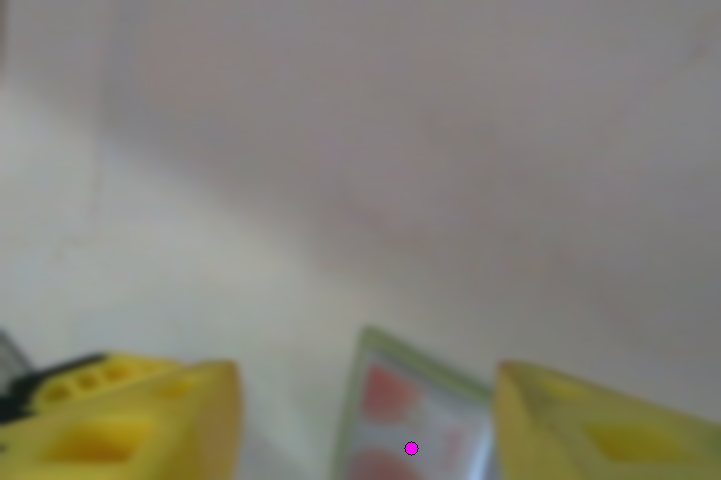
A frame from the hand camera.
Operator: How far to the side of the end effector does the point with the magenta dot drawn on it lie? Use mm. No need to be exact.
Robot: right by 19 mm
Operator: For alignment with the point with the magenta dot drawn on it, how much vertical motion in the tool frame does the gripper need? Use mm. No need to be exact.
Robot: down by 126 mm
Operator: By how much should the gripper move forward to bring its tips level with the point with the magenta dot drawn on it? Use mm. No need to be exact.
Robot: 85 mm
